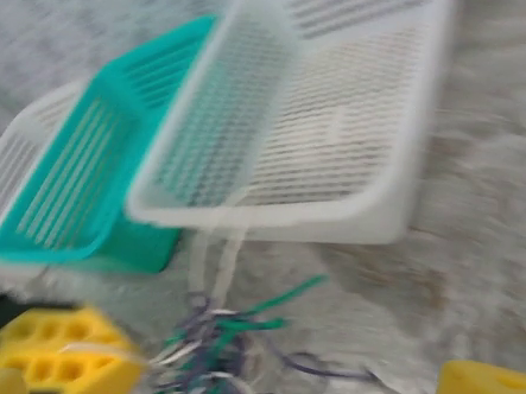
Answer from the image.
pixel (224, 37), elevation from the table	9.4 centimeters
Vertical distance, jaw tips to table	23.2 centimeters
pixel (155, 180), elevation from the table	9.2 centimeters
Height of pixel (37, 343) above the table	20.0 centimeters
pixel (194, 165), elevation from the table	6.1 centimeters
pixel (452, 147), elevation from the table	0.0 centimeters
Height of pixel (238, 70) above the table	5.9 centimeters
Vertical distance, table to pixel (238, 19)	8.9 centimeters
